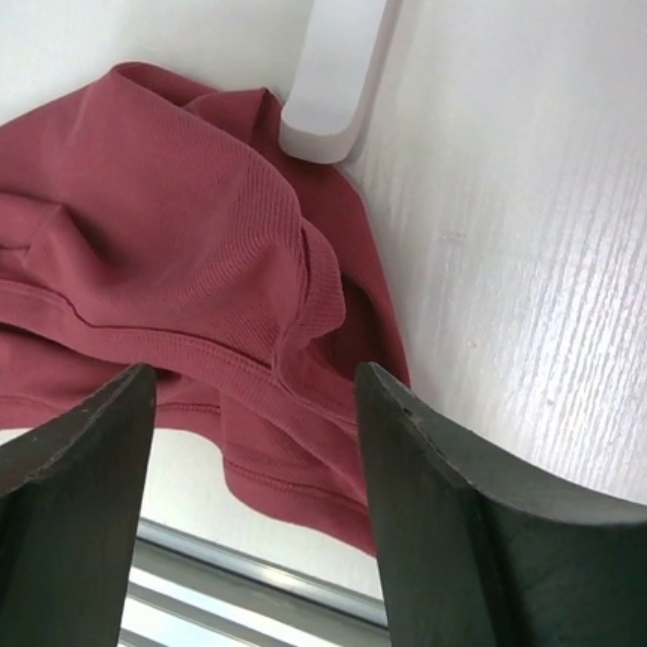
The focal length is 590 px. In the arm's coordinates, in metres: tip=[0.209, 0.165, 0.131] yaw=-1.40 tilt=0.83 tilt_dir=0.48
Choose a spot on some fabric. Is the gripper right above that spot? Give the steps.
Fabric: pixel (137, 222)
Where the gripper would land: (295, 344)
Gap right in the image ≈ -0.074 m
Gap up in the image ≈ 0.039 m
Image right, in the arm's axes = (cos(yaw), sin(yaw)) = (cos(-1.40), sin(-1.40)) = (0.170, -0.985)
Image up, in the arm's axes = (-sin(yaw), cos(yaw)) = (0.985, 0.170)
Move = gap right * image right + gap up * image up = -0.074 * (0.170, -0.985) + 0.039 * (0.985, 0.170) = (0.026, 0.080) m
Goal = tip + move = (0.209, 0.165) + (0.026, 0.080) = (0.235, 0.245) m
Length of the move = sqrt(0.026^2 + 0.080^2) = 0.084 m
Lined up (within 0.02 m)? 0.084 >= 0.02, so no
